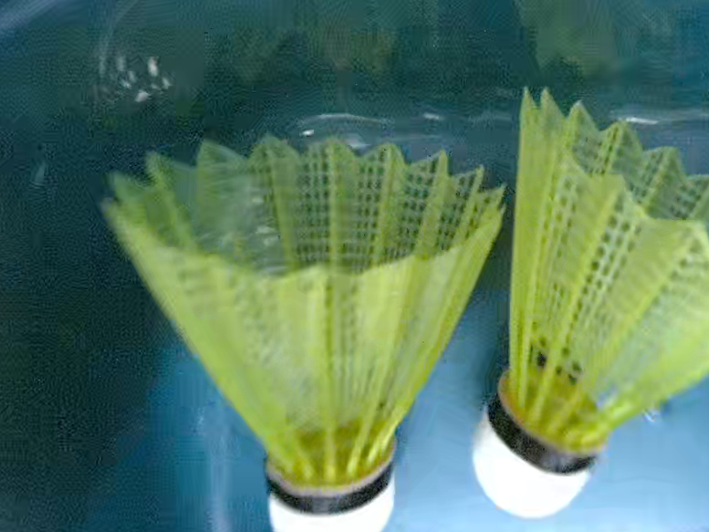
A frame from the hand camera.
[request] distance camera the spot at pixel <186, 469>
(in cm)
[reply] 15.1 centimetres
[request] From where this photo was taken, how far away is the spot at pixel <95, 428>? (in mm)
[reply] 127 millimetres
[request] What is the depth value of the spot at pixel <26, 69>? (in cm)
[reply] 9.2 centimetres
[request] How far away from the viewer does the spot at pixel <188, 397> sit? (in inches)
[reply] 5.9 inches
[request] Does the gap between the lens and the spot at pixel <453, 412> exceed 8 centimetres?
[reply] yes
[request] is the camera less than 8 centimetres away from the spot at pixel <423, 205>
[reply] no
